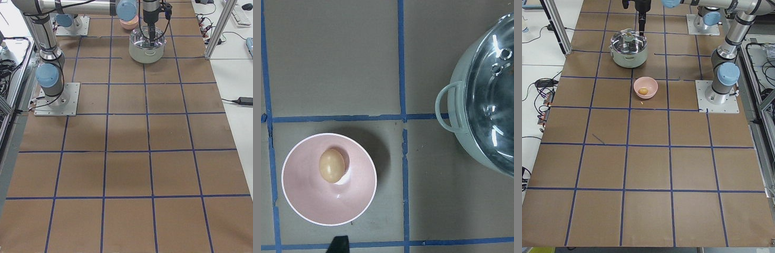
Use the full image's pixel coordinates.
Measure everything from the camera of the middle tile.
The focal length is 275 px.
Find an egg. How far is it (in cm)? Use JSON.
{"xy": [331, 165], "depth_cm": 46.0}
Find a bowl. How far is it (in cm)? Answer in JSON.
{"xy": [337, 205], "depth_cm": 47.4}
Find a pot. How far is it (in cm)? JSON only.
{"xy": [455, 95], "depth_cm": 37.6}
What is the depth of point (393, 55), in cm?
48.1
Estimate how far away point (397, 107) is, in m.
0.49
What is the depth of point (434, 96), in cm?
49.1
